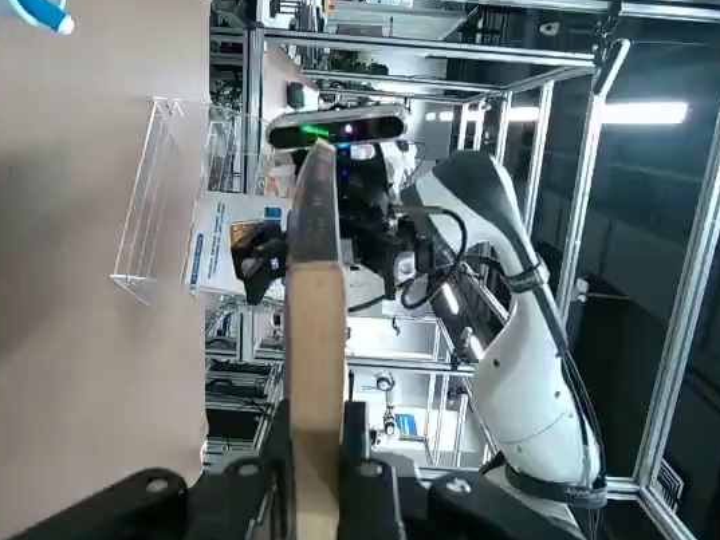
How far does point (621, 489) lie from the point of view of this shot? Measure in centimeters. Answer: approx. 138.6 centimeters
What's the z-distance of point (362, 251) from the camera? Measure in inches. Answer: approx. 18.2 inches
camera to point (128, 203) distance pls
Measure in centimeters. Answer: approx. 77.6 centimeters
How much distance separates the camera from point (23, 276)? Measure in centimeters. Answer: approx. 53.9 centimeters
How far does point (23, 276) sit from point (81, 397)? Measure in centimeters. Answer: approx. 21.9 centimeters
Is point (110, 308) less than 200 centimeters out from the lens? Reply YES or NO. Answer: YES
